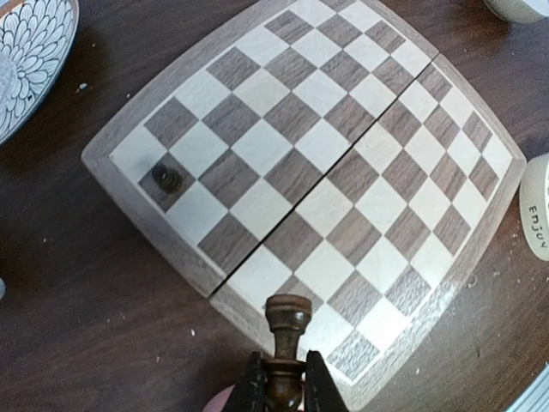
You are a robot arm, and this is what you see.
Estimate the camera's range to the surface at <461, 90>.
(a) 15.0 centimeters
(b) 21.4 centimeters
b

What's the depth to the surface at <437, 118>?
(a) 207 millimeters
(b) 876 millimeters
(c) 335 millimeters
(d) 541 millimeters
a

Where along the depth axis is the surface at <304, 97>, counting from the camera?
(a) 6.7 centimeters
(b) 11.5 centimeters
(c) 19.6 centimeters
c

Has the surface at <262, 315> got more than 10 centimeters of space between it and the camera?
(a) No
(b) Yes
b

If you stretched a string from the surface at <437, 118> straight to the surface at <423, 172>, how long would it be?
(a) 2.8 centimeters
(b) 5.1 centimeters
b

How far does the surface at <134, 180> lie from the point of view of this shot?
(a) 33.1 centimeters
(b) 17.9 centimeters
b

